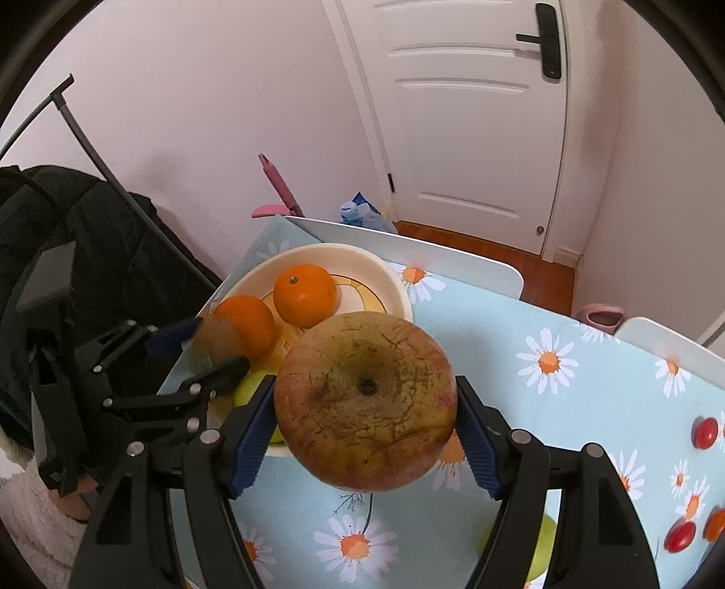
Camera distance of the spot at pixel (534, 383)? 17.8cm
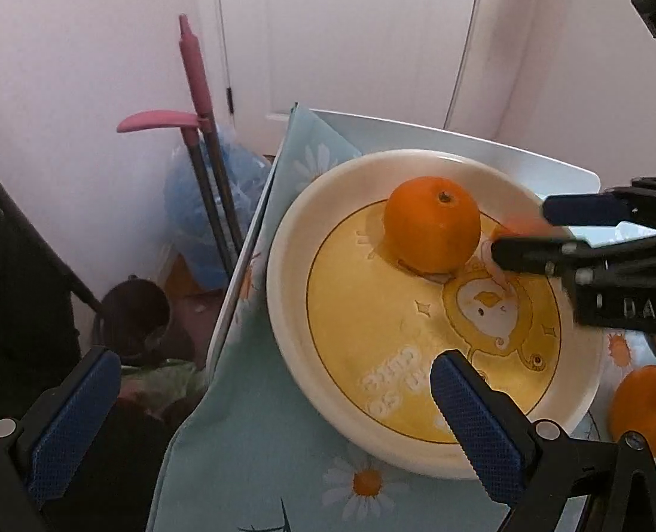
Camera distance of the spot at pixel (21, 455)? 4.7cm
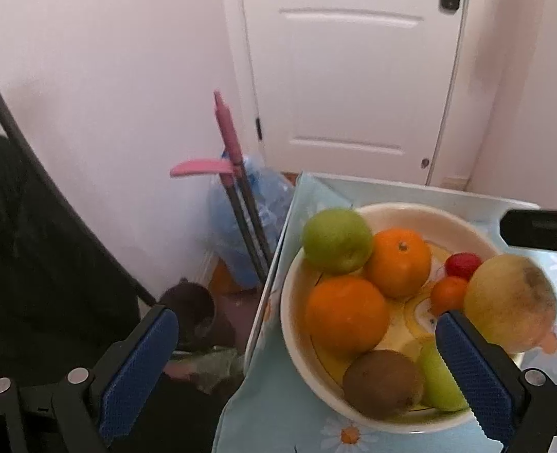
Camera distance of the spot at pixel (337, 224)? 22.0cm
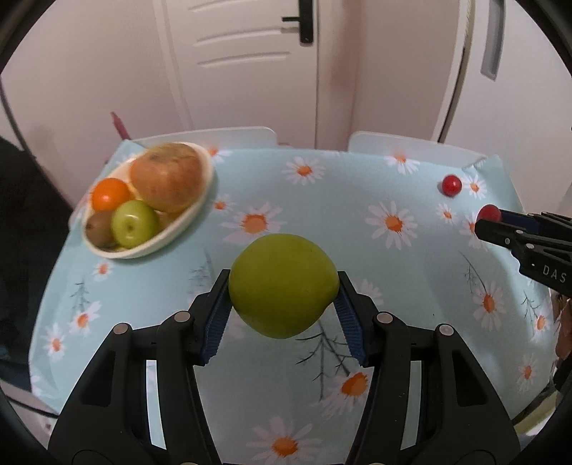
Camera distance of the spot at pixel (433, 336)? 6.1cm
